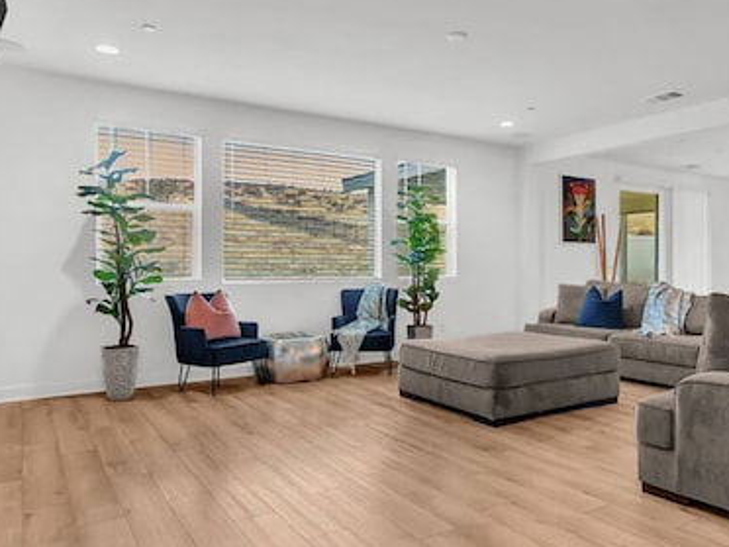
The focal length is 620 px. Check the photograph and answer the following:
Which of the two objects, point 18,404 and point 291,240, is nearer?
point 18,404

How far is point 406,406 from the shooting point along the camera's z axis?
4619 mm

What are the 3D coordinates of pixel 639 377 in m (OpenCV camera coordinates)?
(2.49, 0.93, 5.22)

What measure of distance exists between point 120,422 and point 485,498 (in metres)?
2.83

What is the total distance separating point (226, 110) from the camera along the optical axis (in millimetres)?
6258

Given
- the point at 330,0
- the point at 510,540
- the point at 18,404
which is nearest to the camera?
the point at 510,540

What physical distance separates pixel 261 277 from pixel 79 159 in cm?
179

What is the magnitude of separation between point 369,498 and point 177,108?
4492 mm

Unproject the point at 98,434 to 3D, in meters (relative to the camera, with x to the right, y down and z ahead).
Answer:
(-1.65, 1.03, 4.13)

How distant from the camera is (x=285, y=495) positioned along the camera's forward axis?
111 inches

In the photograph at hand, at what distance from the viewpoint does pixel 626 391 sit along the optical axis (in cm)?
489

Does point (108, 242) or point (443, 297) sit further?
point (443, 297)

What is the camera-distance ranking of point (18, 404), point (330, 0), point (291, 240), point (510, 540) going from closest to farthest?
point (510, 540) → point (330, 0) → point (18, 404) → point (291, 240)

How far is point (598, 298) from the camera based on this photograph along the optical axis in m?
6.05

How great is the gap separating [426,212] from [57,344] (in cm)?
382

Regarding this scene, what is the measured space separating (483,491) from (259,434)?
1.72 metres

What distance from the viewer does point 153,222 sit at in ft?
19.7

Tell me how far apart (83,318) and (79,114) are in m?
1.69

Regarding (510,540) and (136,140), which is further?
(136,140)

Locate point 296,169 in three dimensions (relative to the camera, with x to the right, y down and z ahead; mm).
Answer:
(-652, -1046, 6633)

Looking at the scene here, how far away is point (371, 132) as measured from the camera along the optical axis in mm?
6974

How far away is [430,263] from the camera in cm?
694

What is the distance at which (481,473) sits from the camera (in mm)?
2975
